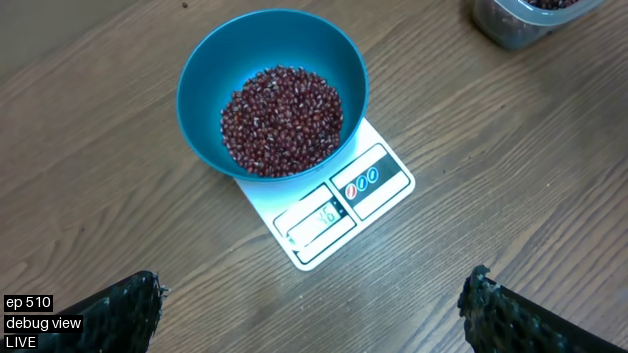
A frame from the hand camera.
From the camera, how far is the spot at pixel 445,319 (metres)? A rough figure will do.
0.31
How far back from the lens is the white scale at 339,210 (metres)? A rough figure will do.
0.33
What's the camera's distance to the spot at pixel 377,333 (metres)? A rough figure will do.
0.31
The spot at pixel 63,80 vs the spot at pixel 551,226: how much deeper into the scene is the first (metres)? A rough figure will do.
0.09
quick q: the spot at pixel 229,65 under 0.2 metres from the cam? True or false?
False
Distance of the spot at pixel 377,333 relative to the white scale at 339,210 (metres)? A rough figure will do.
0.13
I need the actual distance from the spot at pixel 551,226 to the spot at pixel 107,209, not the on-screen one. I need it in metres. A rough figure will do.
0.49
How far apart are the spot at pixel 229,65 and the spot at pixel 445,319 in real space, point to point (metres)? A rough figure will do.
0.33
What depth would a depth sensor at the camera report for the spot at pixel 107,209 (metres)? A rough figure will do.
0.36
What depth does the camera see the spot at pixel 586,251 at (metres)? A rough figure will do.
0.32
